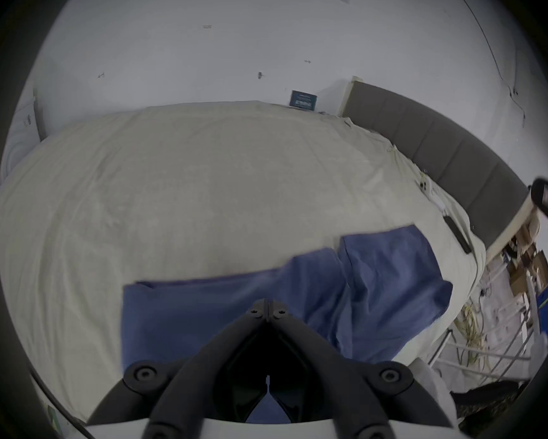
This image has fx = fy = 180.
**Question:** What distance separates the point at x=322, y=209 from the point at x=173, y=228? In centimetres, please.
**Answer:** 22.8 cm.

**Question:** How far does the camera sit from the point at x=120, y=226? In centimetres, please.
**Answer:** 18.4 cm.

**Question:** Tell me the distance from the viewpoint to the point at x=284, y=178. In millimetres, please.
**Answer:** 333 mm.

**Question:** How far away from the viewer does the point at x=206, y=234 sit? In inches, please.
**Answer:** 8.4 in.

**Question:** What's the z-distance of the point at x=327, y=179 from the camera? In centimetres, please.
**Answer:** 36.5 cm.

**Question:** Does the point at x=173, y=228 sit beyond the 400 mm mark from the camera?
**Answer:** No.

